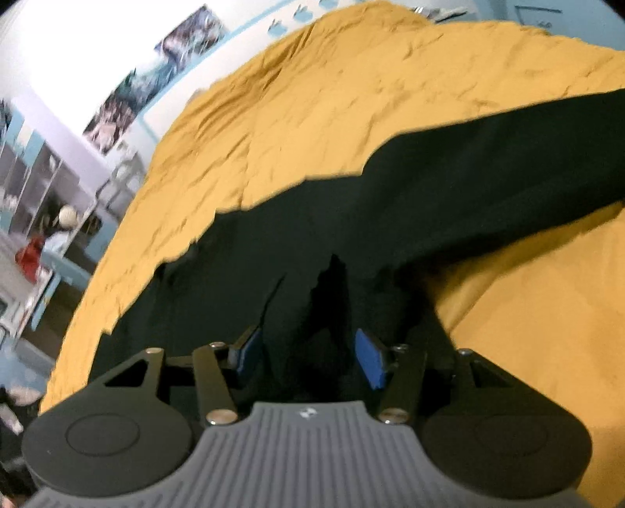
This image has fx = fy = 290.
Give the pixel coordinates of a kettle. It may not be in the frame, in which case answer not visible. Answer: not visible
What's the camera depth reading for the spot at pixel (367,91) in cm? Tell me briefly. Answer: Roughly 50.2 centimeters from the viewpoint.
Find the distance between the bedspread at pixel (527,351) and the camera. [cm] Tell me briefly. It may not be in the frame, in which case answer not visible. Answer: Somewhere near 11.9 centimeters.
